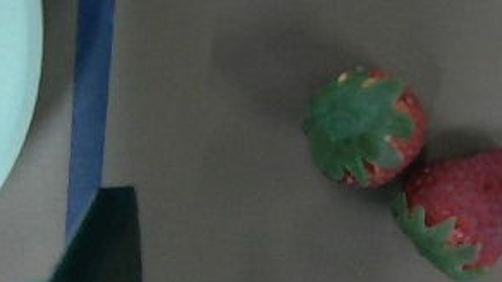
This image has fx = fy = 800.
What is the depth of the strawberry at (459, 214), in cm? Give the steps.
Actual span ≈ 3.1 cm
Edges: (448, 160), (472, 278)
Apparent span = sqrt((472 - 448)^2 + (278 - 160)^2) = 120 px
Distance = focal length * actual span / apparent span = 800 * 3.1 / 120 = 20.7 cm
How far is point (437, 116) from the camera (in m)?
0.226
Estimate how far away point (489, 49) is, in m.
0.218
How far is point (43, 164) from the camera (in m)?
0.233
